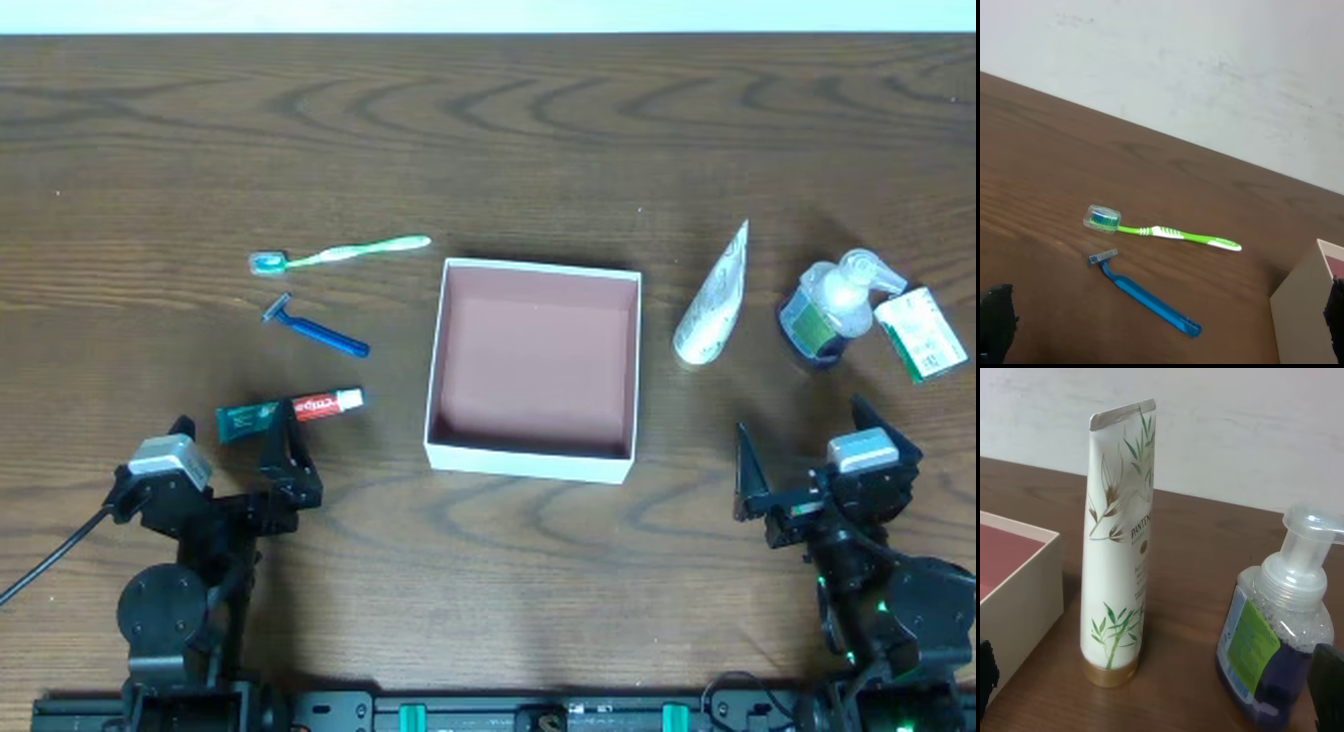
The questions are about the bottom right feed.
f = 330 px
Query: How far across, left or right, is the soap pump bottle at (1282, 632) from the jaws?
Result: Right by 8.3 cm.
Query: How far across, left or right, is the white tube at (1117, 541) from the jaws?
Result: Left by 1.7 cm.
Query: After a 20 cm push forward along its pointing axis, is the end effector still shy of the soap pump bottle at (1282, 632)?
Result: No.
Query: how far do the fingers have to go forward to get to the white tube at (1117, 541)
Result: 9.8 cm.
